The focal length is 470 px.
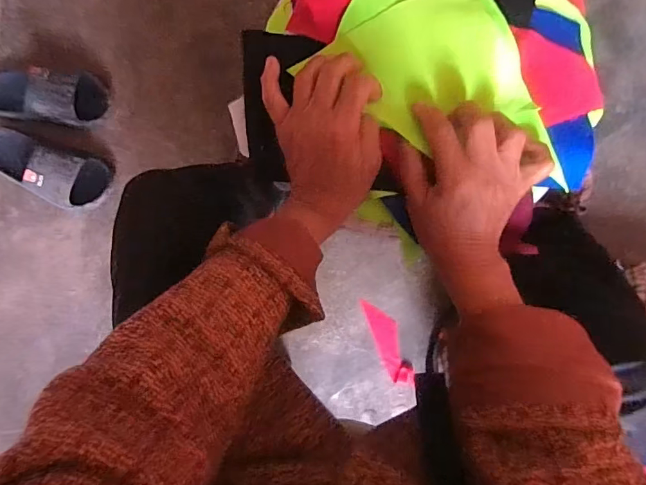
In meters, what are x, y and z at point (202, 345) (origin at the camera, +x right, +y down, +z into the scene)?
(-0.082, 0.070, 0.310)

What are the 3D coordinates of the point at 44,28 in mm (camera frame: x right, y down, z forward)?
(-543, -416, 878)

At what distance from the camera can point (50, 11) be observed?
88.6 cm

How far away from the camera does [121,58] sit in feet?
2.84

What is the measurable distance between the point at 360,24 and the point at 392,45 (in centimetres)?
3.4

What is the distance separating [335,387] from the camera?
0.80 meters

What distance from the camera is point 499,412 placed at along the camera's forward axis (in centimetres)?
34.2

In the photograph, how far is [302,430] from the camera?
0.42 metres

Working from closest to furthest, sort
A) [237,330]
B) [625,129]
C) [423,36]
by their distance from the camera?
[237,330] → [423,36] → [625,129]

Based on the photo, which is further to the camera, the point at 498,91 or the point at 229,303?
the point at 498,91

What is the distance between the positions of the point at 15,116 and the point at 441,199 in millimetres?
845

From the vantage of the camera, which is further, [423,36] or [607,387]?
[423,36]

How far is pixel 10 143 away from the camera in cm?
85.6

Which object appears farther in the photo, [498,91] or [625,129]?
[625,129]

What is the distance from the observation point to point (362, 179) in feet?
1.21

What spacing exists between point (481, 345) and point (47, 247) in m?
0.84

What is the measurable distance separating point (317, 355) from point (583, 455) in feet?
1.72

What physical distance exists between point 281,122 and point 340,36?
0.10 m

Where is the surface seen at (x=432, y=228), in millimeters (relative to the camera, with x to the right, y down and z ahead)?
(88, -11, 383)

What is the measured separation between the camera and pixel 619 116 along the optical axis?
0.81 m

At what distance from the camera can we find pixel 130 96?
865 mm

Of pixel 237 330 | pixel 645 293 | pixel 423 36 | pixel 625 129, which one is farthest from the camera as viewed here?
pixel 625 129

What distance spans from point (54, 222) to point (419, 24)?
31.11 inches
